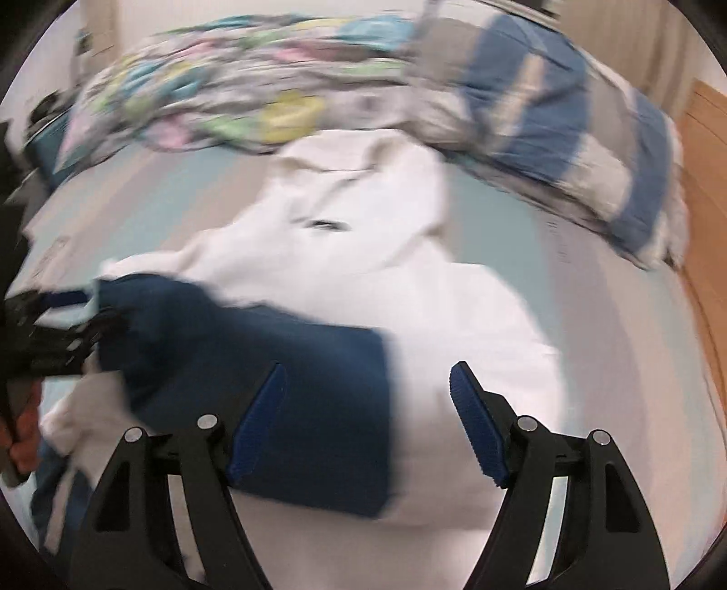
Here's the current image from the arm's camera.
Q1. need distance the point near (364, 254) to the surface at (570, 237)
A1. 16.2 inches

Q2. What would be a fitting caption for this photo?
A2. A gripper's view of a white garment and navy fabric spread out on a striped bed.

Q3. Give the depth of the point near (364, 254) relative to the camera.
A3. 12.1 inches

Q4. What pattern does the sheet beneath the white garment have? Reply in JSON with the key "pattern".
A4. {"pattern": "stripes"}

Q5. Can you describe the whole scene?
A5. A white garment with navy fabric across its lower part lies on a bed covered with a pastel striped sheet. Rumpled, patterned bedding is bunched up at the far side. The two fingers of a black gripper with blue pads reach in from the bottom, and another black device held by a hand is at the left.

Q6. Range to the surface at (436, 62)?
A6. 14.3 inches

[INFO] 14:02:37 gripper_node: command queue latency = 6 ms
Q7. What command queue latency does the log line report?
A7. The log line reports a command queue latency of 6 ms.

